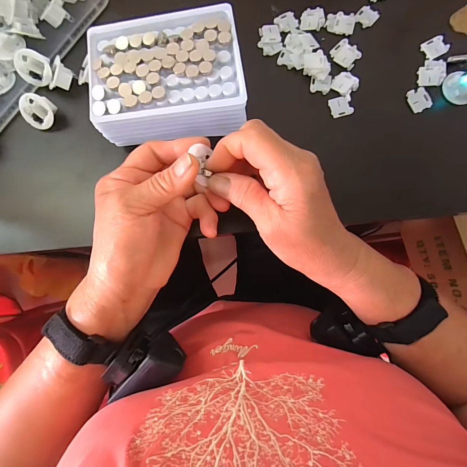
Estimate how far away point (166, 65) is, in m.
0.241
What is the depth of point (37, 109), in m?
0.282
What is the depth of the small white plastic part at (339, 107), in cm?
28.4
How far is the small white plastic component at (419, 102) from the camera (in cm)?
28.0
